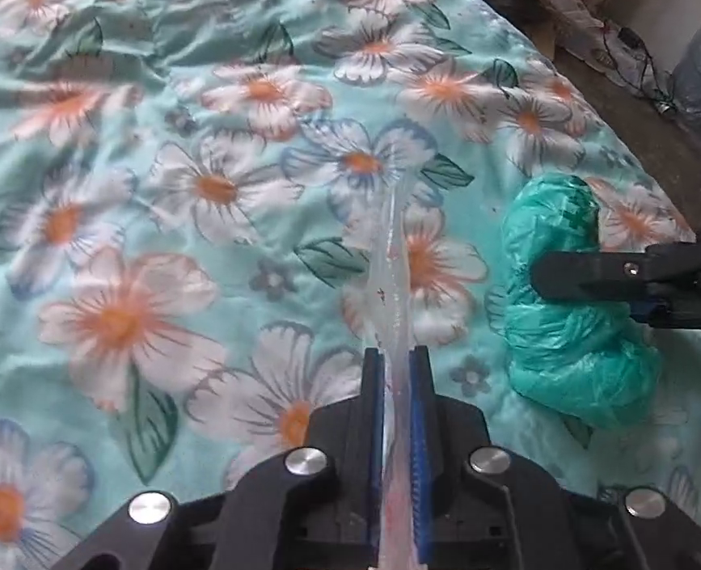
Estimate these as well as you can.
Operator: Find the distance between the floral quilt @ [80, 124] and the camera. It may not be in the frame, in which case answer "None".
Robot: 212 mm
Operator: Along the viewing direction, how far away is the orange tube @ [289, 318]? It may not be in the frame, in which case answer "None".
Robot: None
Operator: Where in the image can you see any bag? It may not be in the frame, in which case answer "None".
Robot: [565, 326]
